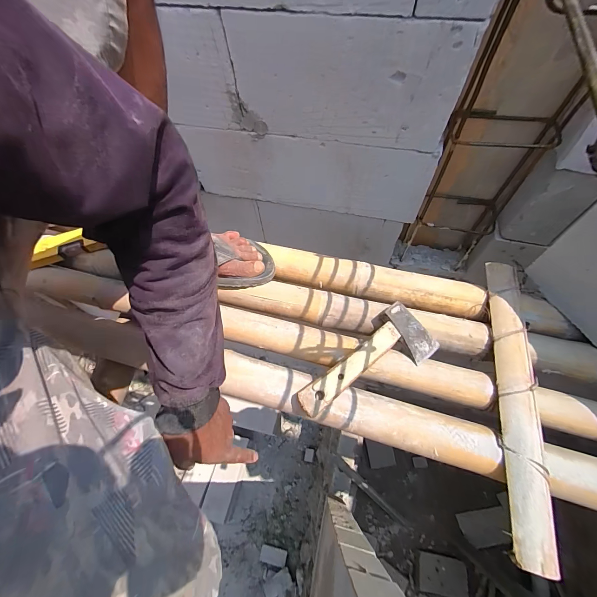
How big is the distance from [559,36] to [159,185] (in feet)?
2.212

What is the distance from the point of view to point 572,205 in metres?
0.598

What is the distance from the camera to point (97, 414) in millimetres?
257

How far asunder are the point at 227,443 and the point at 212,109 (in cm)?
63.1

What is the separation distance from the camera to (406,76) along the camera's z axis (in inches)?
19.11

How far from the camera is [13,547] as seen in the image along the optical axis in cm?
18.2

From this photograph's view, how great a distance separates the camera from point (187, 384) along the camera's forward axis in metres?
0.300

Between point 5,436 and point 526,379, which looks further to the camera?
point 526,379

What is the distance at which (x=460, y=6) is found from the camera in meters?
0.404

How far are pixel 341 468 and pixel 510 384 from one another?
1799 millimetres

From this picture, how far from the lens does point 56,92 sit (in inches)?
5.57

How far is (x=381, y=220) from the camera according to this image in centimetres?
77.9

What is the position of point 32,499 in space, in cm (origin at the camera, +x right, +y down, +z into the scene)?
(-17.6, 13.3, 19.7)

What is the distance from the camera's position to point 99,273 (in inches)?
23.29

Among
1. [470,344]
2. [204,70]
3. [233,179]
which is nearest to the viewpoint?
[470,344]

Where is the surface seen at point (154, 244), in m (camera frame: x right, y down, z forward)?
(-0.113, -0.042, 0.233)

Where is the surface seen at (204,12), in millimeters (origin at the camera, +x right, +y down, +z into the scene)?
(-151, -457, 477)

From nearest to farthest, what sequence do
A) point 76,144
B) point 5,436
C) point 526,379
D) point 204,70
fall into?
1. point 76,144
2. point 5,436
3. point 526,379
4. point 204,70

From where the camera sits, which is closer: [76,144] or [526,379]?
[76,144]

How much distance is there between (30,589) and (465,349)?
544 mm

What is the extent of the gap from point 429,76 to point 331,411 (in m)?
0.546

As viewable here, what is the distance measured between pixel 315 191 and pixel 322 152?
115 mm

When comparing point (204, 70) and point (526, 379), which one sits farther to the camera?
point (204, 70)
